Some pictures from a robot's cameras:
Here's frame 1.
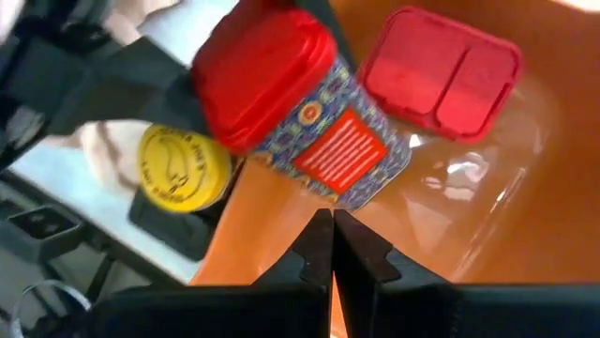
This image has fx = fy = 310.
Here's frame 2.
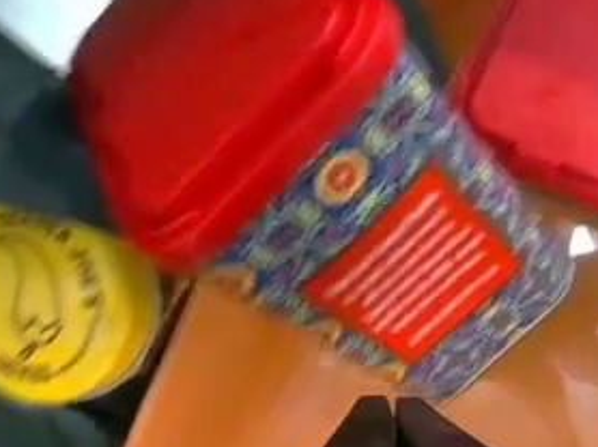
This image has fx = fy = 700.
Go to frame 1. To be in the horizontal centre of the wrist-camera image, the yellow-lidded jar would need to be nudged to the right.
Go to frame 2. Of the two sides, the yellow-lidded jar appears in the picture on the left.
